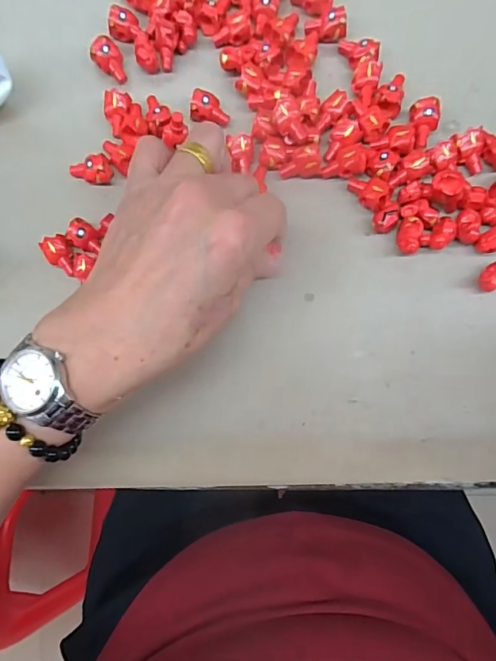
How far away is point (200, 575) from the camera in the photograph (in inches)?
11.10

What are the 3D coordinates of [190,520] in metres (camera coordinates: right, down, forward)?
(-0.049, 0.163, 0.362)

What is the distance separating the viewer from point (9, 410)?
0.622 ft

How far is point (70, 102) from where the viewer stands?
0.308 meters

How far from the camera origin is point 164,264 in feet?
0.658

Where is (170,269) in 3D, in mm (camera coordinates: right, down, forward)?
(-35, -26, 200)

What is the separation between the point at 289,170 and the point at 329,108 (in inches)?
1.66

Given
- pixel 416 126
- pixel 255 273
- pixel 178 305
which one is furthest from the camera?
pixel 416 126

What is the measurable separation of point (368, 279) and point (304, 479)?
0.422ft

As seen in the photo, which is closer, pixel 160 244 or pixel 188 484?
pixel 160 244

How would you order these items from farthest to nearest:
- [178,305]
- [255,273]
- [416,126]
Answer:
[416,126] > [255,273] > [178,305]

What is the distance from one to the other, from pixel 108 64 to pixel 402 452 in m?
0.301

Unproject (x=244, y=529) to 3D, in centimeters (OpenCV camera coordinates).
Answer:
(-0.3, 14.4, 30.6)

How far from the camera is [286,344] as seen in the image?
0.895 ft

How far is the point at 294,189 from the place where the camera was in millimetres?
290

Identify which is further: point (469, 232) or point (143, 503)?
point (143, 503)

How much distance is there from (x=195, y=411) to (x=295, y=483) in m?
0.077

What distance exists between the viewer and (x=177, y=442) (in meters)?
0.272

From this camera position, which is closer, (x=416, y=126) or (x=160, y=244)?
(x=160, y=244)

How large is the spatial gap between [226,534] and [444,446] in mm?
161

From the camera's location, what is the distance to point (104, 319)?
0.200m

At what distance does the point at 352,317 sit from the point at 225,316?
0.292ft

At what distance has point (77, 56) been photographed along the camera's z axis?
315 mm
